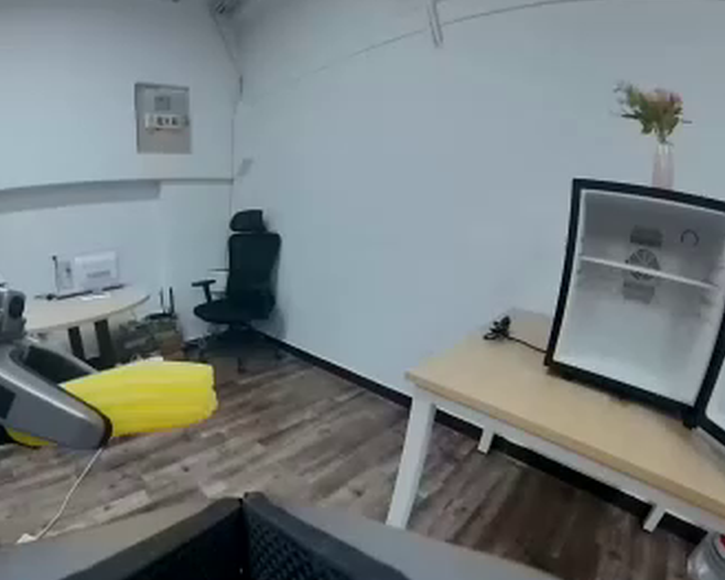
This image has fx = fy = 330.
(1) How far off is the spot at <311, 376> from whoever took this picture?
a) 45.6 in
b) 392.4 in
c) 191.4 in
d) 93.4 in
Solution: d) 93.4 in
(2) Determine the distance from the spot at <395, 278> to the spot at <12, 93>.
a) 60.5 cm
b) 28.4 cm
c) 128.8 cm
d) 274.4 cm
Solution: d) 274.4 cm
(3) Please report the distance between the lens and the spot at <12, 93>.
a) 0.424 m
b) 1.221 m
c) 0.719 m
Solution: b) 1.221 m
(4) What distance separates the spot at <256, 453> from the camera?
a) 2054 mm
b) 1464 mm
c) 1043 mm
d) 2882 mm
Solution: b) 1464 mm
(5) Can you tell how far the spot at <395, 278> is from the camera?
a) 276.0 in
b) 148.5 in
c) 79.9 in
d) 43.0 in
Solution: c) 79.9 in
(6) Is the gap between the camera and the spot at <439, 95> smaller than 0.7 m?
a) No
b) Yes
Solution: a) No
